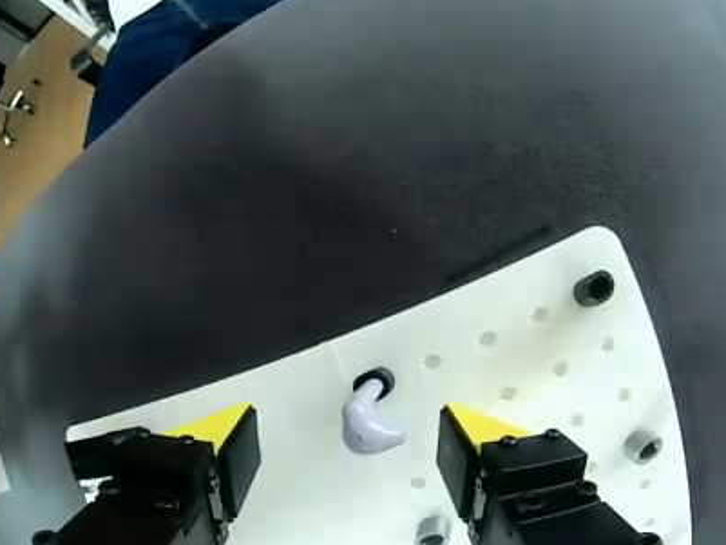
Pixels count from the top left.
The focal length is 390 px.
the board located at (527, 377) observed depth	12 cm
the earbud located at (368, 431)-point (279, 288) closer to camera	The earbud located at (368, 431)
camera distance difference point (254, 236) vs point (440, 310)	3 cm
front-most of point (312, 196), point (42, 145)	Point (312, 196)
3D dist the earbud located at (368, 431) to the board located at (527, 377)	6 cm
